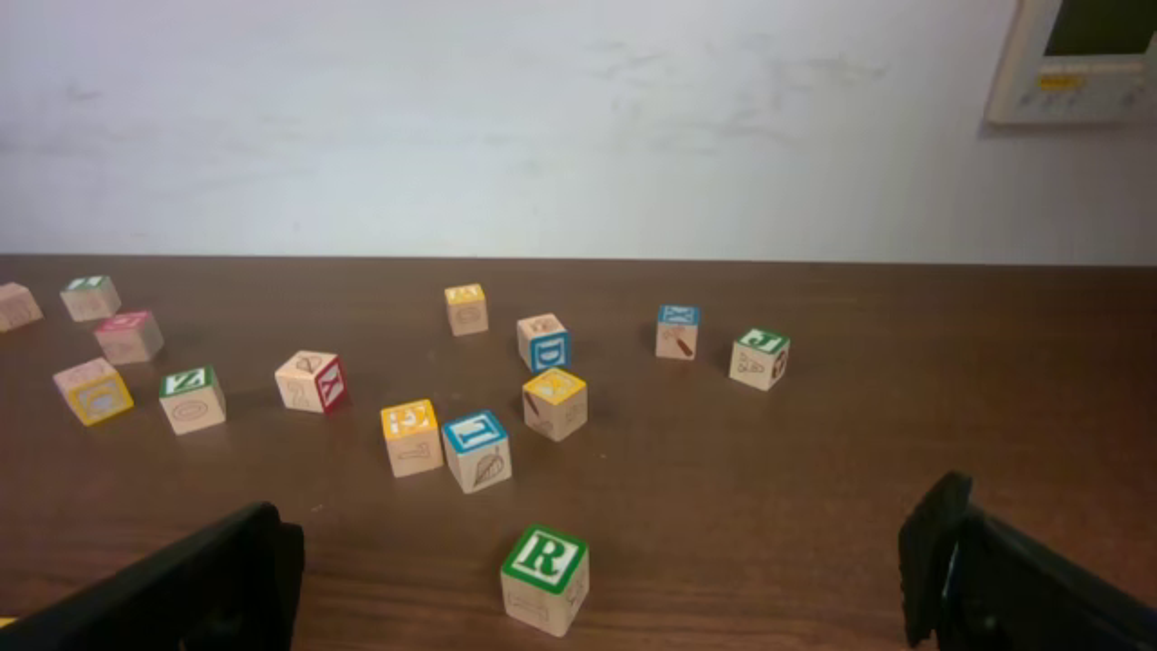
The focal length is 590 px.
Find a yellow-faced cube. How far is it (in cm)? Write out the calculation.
Position in the image: (91, 386)
Opposite edges: (81, 366), (106, 416)
Size in the image = sqrt((106 - 81)^2 + (416 - 366)^2) = 56 px
True size: about 3.8 cm
Depth = focal length * true size / size in the image = 590 * 3.8 / 56 = 40.0 cm
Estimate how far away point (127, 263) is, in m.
0.655
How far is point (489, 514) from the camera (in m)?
0.321
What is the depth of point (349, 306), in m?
0.548
